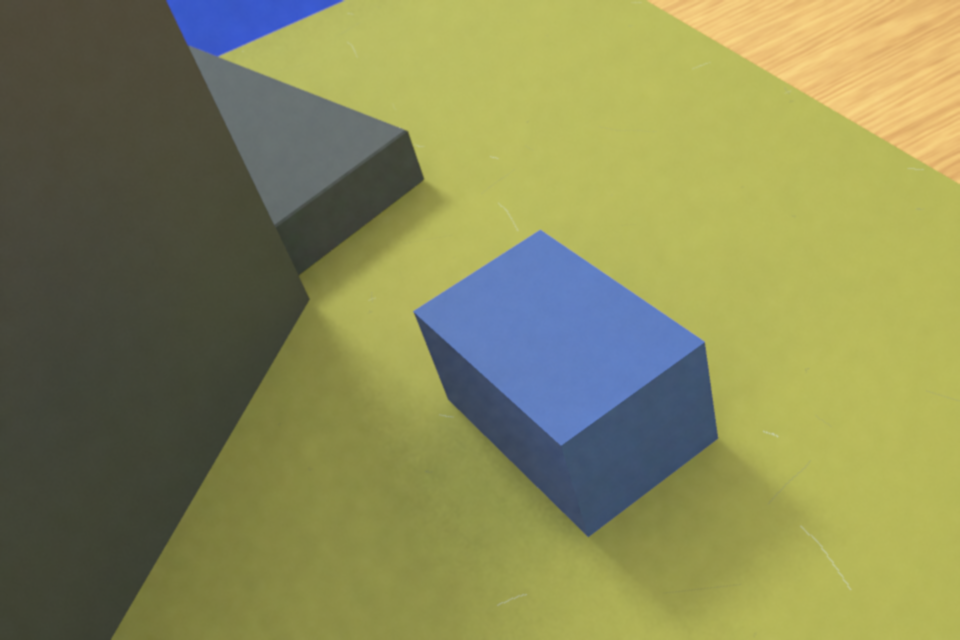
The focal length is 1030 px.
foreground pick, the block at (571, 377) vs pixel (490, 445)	The block at (571, 377)
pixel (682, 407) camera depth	278 mm
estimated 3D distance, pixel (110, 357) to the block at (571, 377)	130 mm
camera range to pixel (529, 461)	290 mm
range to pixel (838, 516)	268 mm
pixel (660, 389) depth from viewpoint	268 mm
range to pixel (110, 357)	292 mm
